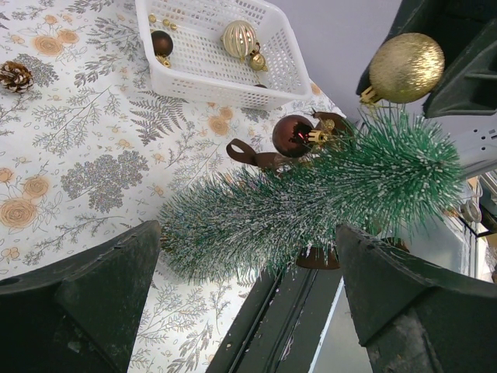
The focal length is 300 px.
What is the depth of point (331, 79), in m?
0.87
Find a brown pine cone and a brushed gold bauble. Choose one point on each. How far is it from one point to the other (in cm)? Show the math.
Brown pine cone: pixel (16, 78), depth ≈ 41.5 cm
Brushed gold bauble: pixel (406, 69), depth ≈ 15.9 cm
Difference across the image ≈ 41.6 cm
Depth difference = 41.5 - 15.9 = 25.6 cm
Straight-line distance = √(difference across the image² + depth difference²) = √(41.6² + 25.6²) = 48.8 cm
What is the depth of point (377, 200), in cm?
17.5
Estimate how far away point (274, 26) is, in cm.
71.6
